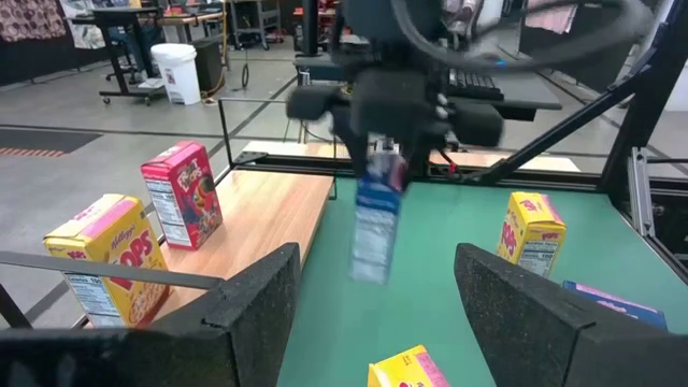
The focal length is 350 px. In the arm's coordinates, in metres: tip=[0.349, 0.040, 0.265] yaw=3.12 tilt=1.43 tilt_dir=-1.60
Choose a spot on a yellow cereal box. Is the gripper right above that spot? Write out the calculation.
Yellow cereal box: at (105, 235)
Going straight down, the gripper lands: below the image
Offset right in the image ≈ -0.217 m
Offset up in the image ≈ 0.158 m
Image right, in the arm's axes = (cos(yaw), sin(yaw)) = (cos(3.12), sin(3.12)) = (-1.000, 0.022)
Image up, in the arm's axes = (-sin(yaw), cos(yaw)) = (-0.022, -1.000)
Move = offset right × image right + offset up × image up = -0.217 × (-1.000, 0.022) + 0.158 × (-0.022, -1.000) = (0.214, -0.163) m
Target = tip + move = (0.349, 0.040) + (0.214, -0.163) = (0.563, -0.123) m
Length of the move = √(0.214² + (-0.163)²) = 0.269 m
Lined up (within 0.02 m)? 0.269 ≥ 0.02, so no
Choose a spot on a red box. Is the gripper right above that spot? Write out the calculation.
Red box: at (177, 175)
Going straight down, the gripper lands: below the image
Offset right in the image ≈ -0.209 m
Offset up in the image ≈ 0.285 m
Image right, in the arm's axes = (cos(yaw), sin(yaw)) = (cos(3.12), sin(3.12)) = (-1.000, 0.022)
Image up, in the arm's axes = (-sin(yaw), cos(yaw)) = (-0.022, -1.000)
Move = offset right × image right + offset up × image up = -0.209 × (-1.000, 0.022) + 0.285 × (-0.022, -1.000) = (0.203, -0.290) m
Target = tip + move = (0.349, 0.040) + (0.203, -0.290) = (0.552, -0.250) m
Length of the move = √(0.203² + (-0.290)²) = 0.354 m
Lined up (within 0.02 m)? 0.354 ≥ 0.02, so no
